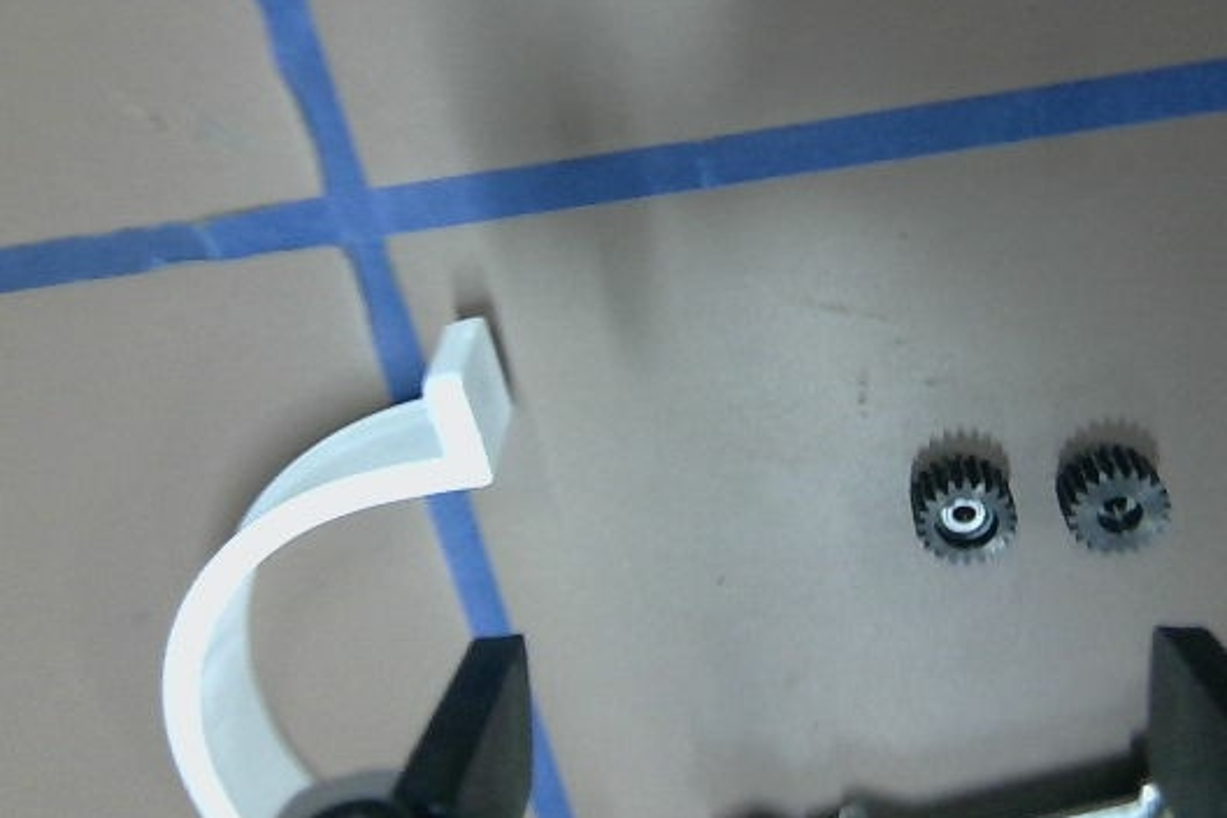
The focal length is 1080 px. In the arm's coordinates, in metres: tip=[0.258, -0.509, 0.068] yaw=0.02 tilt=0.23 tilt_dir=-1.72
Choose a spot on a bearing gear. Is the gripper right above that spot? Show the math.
Bearing gear: pixel (1111, 496)
Where the gripper would land: (822, 428)
Error right in the image ≈ 0.060 m
Error up in the image ≈ -0.011 m
Image right, in the arm's axes = (cos(yaw), sin(yaw)) = (cos(0.02), sin(0.02)) = (1.000, 0.020)
Image up, in the arm's axes = (-sin(yaw), cos(yaw)) = (-0.020, 1.000)
Move = error right × image right + error up × image up = 0.060 × (1.000, 0.020) + (-0.011) × (-0.020, 1.000) = (0.060, -0.010) m
Goal = tip + move = (0.258, -0.509) + (0.060, -0.010) = (0.318, -0.519) m
Length of the move = √(0.060² + (-0.010)²) = 0.061 m
Lined up (within 0.02 m)? 0.061 ≥ 0.02, so no
